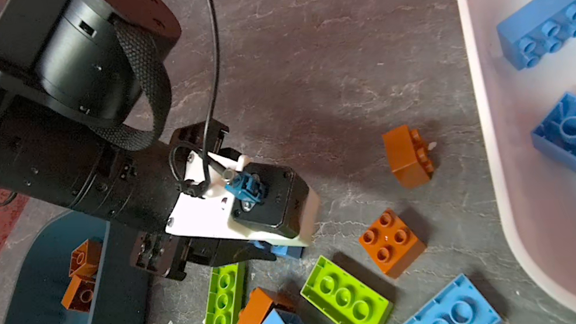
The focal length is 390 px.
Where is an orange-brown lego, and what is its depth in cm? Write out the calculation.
Pixel: (390, 243)
Edge pixels: (374, 261), (408, 228)
Span in pixels = √((408 − 374)² + (261 − 228)²) = 47 px
Real span ≈ 3.1 cm
Depth = focal length × real span ÷ span in pixels = 390 × 3.1 ÷ 47 = 25.7 cm
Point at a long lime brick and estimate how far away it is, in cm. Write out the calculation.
Pixel: (348, 302)
Edge pixels: (333, 320), (360, 281)
Span in pixels = √((360 − 333)² + (320 − 281)²) = 47 px
Real span ≈ 3.2 cm
Depth = focal length × real span ÷ span in pixels = 390 × 3.2 ÷ 47 = 26.6 cm
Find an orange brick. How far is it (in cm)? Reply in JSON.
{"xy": [262, 299], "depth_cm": 29.2}
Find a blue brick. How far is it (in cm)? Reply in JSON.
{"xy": [453, 321], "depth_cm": 23.3}
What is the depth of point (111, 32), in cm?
17.9
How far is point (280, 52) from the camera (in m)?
0.449
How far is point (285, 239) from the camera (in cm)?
21.6
